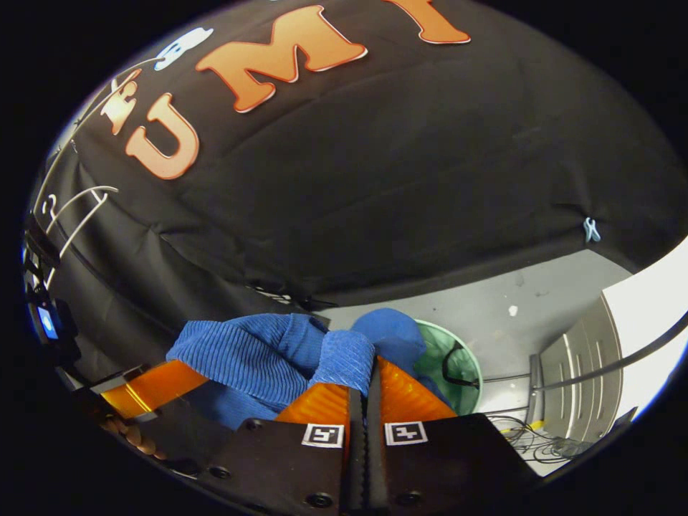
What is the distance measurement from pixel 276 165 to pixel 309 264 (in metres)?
0.534

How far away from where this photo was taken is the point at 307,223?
2.650 ft

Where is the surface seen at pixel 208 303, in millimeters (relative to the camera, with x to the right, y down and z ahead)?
(-584, 214, 839)

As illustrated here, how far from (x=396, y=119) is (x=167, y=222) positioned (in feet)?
2.944

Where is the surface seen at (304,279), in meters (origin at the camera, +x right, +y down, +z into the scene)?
(-0.197, 0.123, 1.132)

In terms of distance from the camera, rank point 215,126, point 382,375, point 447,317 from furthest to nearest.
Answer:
point 447,317, point 215,126, point 382,375

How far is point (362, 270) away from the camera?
1058mm

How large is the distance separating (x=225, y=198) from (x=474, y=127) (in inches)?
32.24

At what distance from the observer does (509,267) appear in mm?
905

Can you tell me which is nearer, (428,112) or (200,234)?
(428,112)

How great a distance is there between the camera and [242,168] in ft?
1.947

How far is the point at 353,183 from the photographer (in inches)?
26.06

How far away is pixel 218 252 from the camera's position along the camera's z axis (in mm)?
895

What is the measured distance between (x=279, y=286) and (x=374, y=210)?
688mm

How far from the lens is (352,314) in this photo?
4.329 feet

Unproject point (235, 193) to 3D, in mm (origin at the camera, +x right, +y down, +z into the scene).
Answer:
(-364, -242, 677)

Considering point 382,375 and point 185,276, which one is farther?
point 185,276

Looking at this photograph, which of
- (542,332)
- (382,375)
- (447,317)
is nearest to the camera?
(382,375)

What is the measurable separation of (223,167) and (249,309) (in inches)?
29.13

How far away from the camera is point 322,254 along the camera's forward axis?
0.952 metres

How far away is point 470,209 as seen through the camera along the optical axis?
0.716 metres

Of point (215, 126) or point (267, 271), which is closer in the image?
point (215, 126)

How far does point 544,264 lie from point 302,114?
121.8cm
